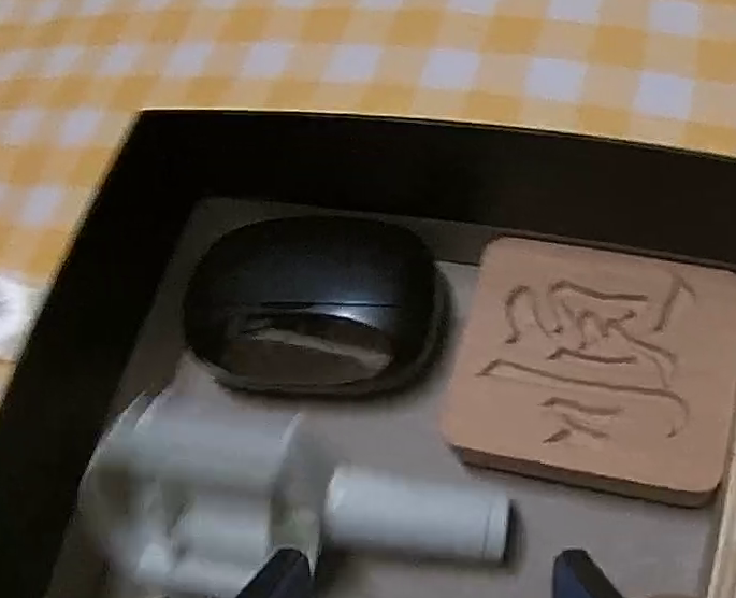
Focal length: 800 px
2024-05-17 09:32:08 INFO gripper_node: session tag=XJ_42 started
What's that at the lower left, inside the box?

A blurry whitish object with a cylindrical end

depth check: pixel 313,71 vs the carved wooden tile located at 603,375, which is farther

Pixel 313,71

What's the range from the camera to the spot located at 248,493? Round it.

20 centimetres

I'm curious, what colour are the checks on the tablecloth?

The checks are yellow and white.

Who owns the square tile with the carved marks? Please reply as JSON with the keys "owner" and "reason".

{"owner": null, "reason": "The photo doesn't show who the tile belongs to."}

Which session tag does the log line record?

The session tag is XJ_42.

